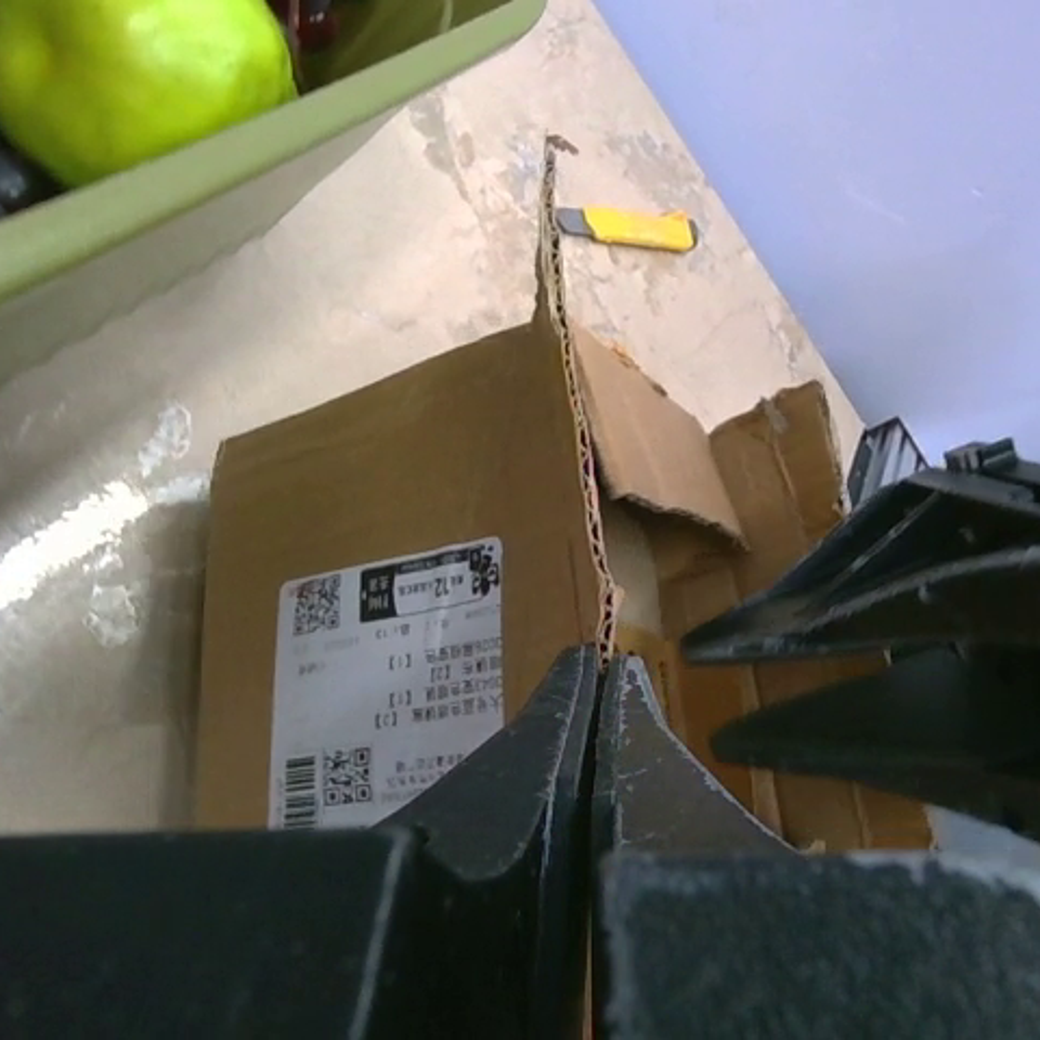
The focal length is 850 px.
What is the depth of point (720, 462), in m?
0.302
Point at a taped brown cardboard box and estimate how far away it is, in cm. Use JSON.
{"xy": [421, 536], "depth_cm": 20.5}
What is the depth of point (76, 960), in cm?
3.1
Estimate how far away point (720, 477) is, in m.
0.299
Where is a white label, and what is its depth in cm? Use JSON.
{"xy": [386, 659], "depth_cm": 20.2}
